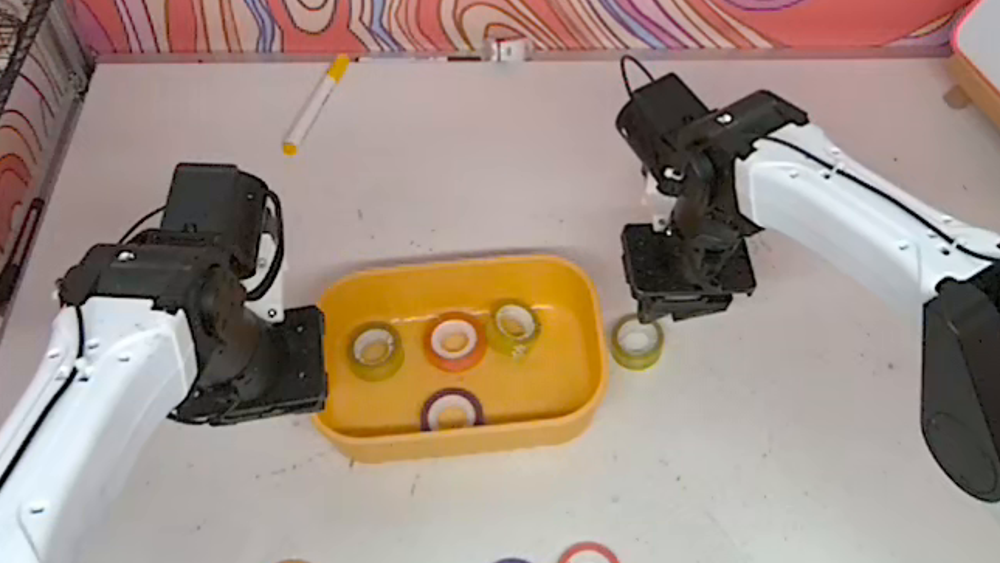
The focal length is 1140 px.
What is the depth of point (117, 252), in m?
0.613
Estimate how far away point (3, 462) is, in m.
0.484
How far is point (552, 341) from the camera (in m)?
0.999
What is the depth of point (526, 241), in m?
1.075
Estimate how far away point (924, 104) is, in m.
1.196
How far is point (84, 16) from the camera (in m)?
1.212
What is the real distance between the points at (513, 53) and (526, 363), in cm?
36.8
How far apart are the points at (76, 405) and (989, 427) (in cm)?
45.1
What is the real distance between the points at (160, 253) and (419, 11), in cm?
64.9
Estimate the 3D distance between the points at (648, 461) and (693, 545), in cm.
7.6
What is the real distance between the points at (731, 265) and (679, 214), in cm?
6.9
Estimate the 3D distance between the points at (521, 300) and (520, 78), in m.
0.288
